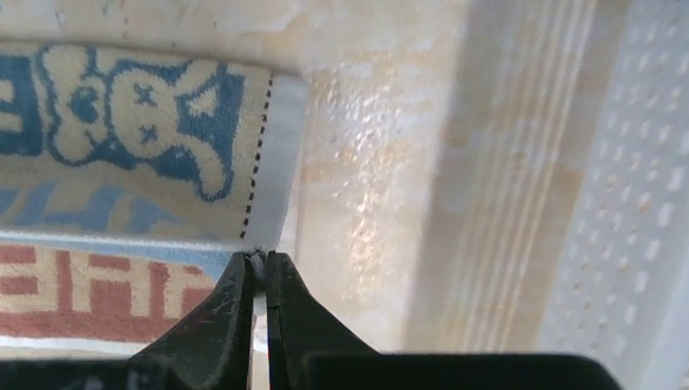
In terms of distance to the camera, between the spot at pixel (266, 78) and the spot at pixel (415, 280) the larger belongs to the spot at pixel (415, 280).
The segment joining the spot at pixel (266, 78) and the spot at pixel (94, 274) has a length of 11.6 cm.
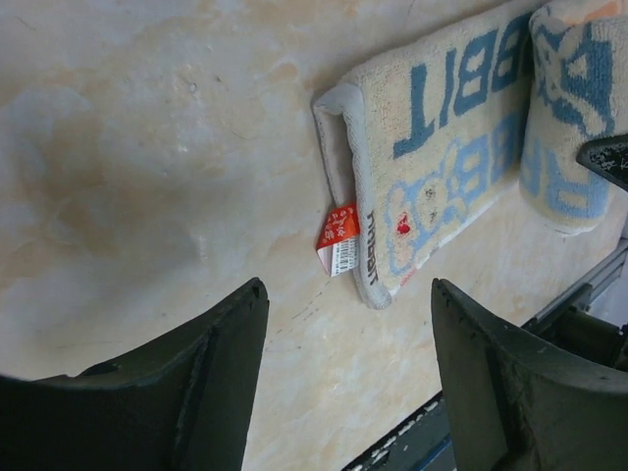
In terms of distance to the camera, between the spot at pixel (302, 378) and the spot at pixel (448, 292) the larger belongs to the spot at pixel (302, 378).
The segment joining the spot at pixel (316, 78) and the spot at pixel (448, 292) has a length of 10.1 cm.
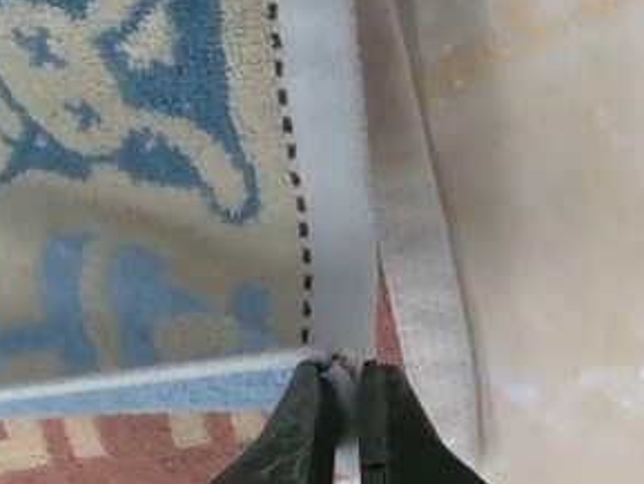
In terms of distance to the camera, between the spot at pixel (404, 433) and the spot at pixel (616, 431) the larger belongs to the spot at pixel (616, 431).
The segment joining the spot at pixel (616, 431) and the spot at pixel (404, 433) has a length of 10.7 cm.
